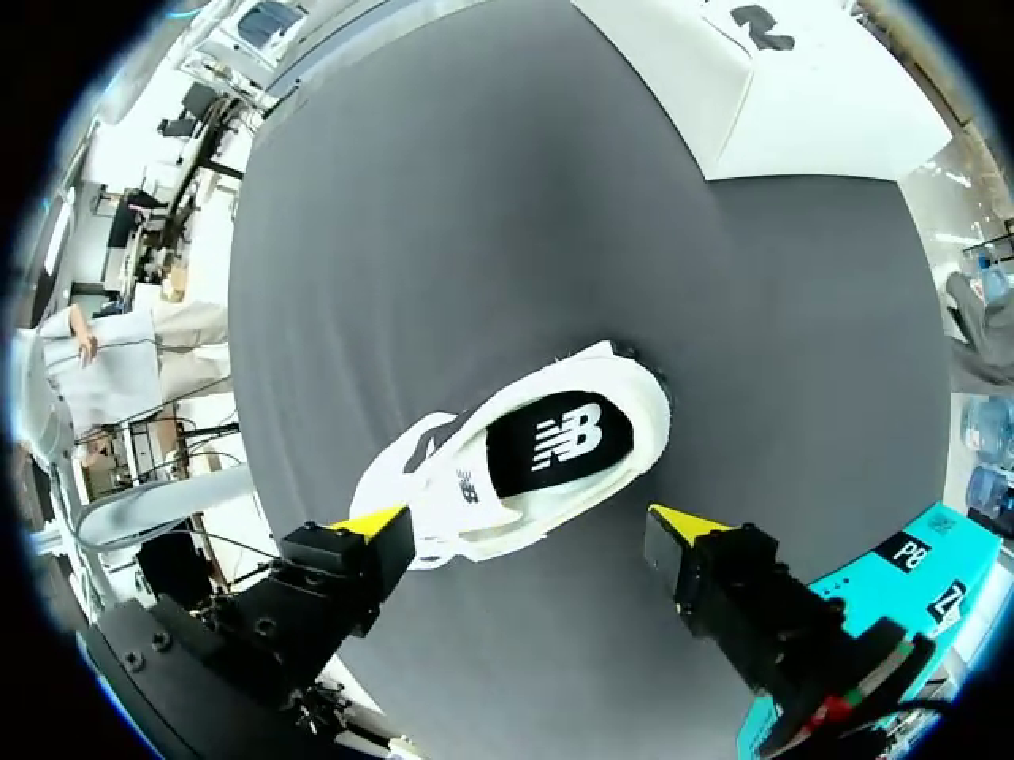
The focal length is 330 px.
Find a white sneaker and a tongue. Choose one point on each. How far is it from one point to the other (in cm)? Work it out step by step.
White sneaker: pixel (587, 412), depth ≈ 21.1 cm
Tongue: pixel (460, 502), depth ≈ 17.4 cm
Offset across the image ≈ 8.9 cm
Depth offset = 21.1 - 17.4 = 3.7 cm
Straight-line distance = √(offset across the image² + depth offset²) = √(8.9² + 3.7²) = 9.6 cm
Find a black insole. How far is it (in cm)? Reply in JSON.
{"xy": [561, 439], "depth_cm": 21.7}
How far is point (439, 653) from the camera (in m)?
0.312
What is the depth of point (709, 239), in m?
0.218
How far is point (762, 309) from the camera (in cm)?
21.2
